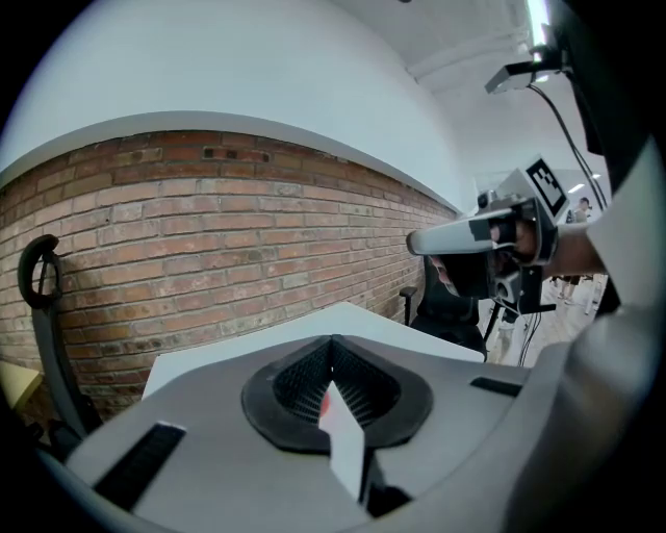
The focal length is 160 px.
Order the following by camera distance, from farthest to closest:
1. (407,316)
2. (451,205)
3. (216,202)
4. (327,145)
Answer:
(451,205), (407,316), (327,145), (216,202)

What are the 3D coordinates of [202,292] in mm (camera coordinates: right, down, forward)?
(-385, 84, 387)

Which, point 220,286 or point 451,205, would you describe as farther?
point 451,205

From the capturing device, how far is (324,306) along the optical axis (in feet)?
2.202

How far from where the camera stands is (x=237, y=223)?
0.437 m

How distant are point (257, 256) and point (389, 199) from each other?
2.729ft

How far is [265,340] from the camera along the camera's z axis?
0.452 metres

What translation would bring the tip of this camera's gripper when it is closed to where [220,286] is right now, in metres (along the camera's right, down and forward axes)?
(-0.350, 0.017, 0.311)

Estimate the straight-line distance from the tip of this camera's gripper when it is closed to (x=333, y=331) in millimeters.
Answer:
426

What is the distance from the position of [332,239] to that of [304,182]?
10.20 inches

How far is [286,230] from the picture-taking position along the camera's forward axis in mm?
540

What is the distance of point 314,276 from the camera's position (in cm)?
62.9

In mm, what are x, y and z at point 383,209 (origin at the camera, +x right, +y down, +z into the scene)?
(307, -321, 874)

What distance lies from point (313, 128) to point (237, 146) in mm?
252

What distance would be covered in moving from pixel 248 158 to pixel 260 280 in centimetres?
41.0

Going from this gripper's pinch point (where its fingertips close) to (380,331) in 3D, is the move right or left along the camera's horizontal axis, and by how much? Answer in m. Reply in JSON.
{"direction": "right", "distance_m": 0.151}

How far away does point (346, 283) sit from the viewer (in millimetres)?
737

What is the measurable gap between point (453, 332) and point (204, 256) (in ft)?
4.588

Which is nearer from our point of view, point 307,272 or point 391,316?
point 307,272

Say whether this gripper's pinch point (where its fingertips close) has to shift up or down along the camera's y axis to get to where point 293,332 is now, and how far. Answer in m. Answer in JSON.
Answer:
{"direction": "down", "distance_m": 0.181}

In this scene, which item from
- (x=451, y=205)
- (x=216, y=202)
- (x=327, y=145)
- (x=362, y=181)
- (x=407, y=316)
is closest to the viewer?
(x=216, y=202)

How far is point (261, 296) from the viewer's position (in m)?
0.506

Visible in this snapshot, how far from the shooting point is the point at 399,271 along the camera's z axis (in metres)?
1.050

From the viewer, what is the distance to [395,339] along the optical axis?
0.423m

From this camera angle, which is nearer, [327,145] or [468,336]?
[327,145]

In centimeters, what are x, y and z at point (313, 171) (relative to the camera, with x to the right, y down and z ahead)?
(-7.1, -37.3, 57.4)

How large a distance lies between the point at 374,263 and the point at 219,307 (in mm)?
748
